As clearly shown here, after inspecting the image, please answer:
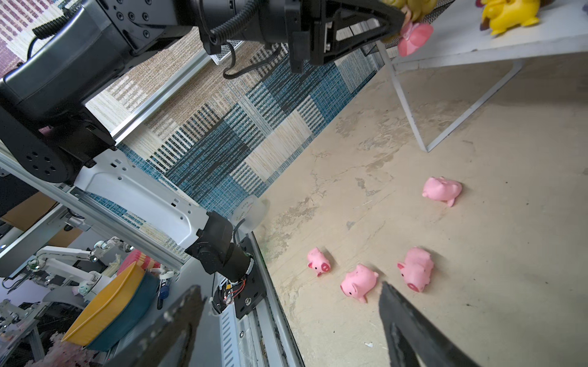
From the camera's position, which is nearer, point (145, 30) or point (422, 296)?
point (145, 30)

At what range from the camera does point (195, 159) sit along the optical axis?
679 millimetres

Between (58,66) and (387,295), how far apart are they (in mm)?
376

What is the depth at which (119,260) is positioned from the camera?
1.270 m

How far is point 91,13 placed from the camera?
207 millimetres

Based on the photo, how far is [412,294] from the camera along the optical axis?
24.4cm

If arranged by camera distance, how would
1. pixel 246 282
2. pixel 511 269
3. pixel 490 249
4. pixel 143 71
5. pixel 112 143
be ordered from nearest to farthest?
pixel 511 269
pixel 490 249
pixel 112 143
pixel 246 282
pixel 143 71

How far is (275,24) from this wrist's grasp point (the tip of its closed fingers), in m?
0.221

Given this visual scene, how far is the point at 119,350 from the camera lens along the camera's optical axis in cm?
60.5

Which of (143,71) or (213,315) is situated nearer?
(213,315)

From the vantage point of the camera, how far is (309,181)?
0.557m

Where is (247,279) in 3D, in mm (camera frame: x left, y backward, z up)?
(93, -443, -197)

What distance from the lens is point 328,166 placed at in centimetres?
54.6

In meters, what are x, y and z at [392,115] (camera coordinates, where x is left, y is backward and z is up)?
(-0.249, -0.507, 0.150)

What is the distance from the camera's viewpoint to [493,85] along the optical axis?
365 millimetres

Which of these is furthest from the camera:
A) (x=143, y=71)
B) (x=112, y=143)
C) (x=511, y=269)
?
(x=143, y=71)

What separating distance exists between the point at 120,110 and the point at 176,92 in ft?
0.504

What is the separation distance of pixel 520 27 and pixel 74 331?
1052mm

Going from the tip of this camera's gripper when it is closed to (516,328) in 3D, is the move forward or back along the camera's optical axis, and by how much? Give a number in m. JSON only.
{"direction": "forward", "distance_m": 0.085}

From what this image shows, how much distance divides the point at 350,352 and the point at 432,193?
213 millimetres

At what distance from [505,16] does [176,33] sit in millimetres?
304

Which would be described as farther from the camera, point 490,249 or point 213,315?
point 213,315

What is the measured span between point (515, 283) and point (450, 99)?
1.123ft

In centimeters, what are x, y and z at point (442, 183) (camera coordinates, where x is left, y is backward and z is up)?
(-19.8, -27.0, -0.3)

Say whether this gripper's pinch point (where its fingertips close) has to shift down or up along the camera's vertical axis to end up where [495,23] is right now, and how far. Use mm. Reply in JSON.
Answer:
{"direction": "up", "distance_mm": 174}

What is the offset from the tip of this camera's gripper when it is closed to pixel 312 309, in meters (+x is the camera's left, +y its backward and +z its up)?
(-0.033, -0.218, -0.132)

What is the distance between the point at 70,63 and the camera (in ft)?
0.760
